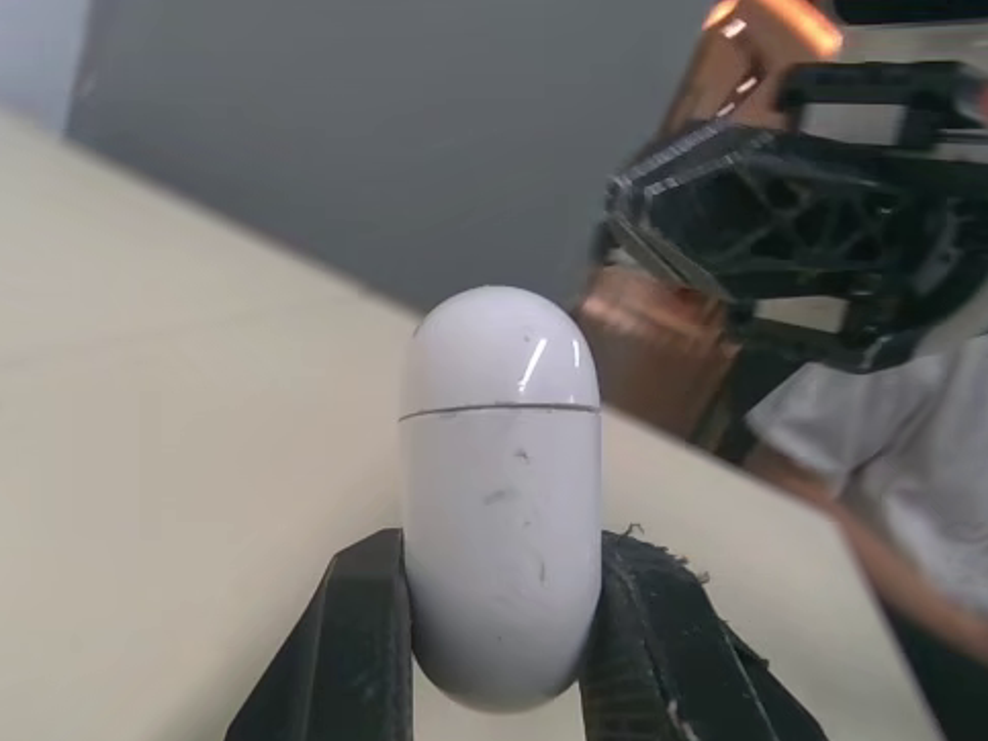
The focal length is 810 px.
Which of these is closer to the viewer: the white shirt or the small white earbud case?
I'd say the small white earbud case.
Give your best guess for how wide the small white earbud case is.
About 1.9 cm, judging by the image.
Measure the straight-line distance from the white shirt to the small white earbud case.
That's roughly 106.7 cm.
How long is the small white earbud case?
Roughly 4.2 cm at its longest.
